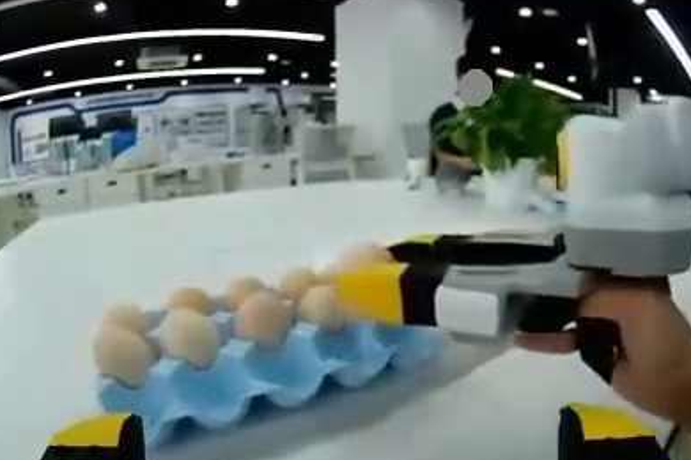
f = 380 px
the potted plant @ x=509, y=133 vs the blue tray closest:
the blue tray
the brown egg @ x=264, y=319 span across:
3.6 centimeters
distance from camera to the brown egg @ x=264, y=319:
24.3 centimeters
